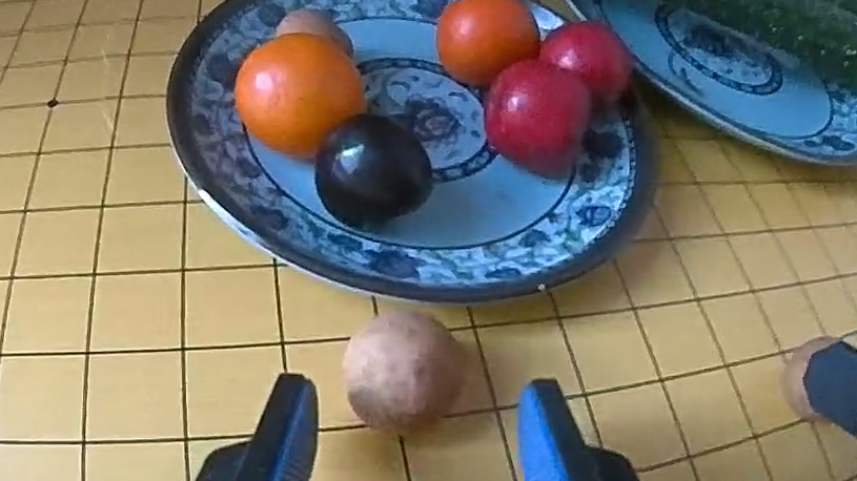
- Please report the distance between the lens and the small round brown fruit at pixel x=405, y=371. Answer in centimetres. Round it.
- 12 cm or so.
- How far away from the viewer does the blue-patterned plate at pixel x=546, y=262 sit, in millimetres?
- I'd say 162 mm.
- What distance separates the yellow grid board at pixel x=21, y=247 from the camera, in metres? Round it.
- 0.15 m.
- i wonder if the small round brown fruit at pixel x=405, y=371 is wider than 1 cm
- Yes.
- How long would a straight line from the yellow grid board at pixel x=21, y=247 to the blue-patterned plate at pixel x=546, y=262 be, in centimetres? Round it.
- roughly 14 cm
